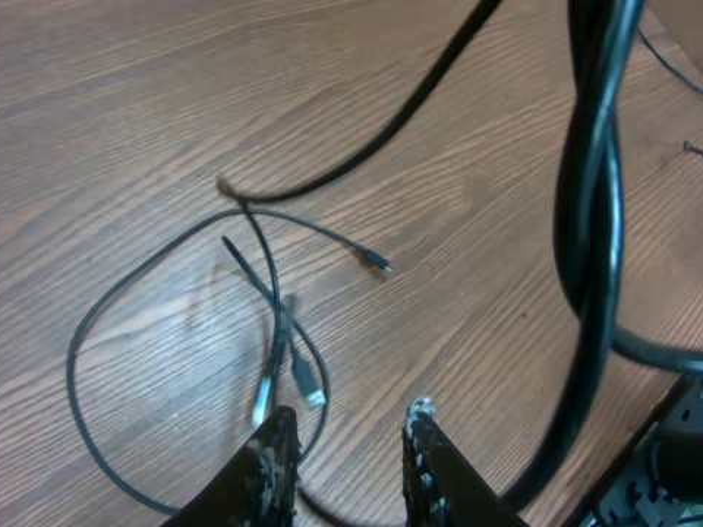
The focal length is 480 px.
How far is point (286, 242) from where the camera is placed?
44.2cm

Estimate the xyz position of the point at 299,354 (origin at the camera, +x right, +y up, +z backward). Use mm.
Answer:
(-45, -79, -413)

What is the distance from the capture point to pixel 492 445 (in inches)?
17.42

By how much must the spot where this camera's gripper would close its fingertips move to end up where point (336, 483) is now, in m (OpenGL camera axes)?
(-0.013, -0.147, -0.294)

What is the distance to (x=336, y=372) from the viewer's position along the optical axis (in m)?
0.42

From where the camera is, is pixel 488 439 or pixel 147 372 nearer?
pixel 147 372

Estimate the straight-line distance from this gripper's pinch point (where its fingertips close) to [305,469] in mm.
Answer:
322

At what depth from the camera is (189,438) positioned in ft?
1.20

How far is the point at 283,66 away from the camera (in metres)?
0.50

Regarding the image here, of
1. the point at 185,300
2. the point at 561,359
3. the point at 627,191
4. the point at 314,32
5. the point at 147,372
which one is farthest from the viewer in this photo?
the point at 627,191

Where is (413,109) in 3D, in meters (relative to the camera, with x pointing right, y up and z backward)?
(0.071, 0.176, -0.541)

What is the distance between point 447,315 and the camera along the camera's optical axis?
1.543 ft

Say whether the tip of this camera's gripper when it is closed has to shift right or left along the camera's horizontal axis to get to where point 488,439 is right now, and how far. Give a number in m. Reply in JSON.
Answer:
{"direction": "right", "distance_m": 0.128}

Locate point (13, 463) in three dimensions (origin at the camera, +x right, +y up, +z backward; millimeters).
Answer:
(-233, -138, -328)

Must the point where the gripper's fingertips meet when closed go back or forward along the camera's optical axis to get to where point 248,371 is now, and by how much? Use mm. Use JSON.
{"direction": "forward", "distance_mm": 301}

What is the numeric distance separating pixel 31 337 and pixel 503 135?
51.9 cm

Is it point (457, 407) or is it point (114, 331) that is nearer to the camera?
point (114, 331)

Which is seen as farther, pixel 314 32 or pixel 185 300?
pixel 314 32

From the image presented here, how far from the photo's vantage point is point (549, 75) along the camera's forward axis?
634 mm

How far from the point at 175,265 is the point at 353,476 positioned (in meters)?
0.23

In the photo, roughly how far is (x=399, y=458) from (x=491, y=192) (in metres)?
0.30

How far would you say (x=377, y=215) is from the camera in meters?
0.48

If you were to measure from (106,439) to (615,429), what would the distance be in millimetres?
480

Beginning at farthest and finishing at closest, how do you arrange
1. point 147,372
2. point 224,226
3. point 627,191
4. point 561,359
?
1. point 627,191
2. point 561,359
3. point 224,226
4. point 147,372

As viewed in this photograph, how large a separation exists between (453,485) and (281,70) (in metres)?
0.50

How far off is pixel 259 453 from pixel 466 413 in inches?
16.07

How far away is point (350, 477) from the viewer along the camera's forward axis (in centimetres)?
39.4
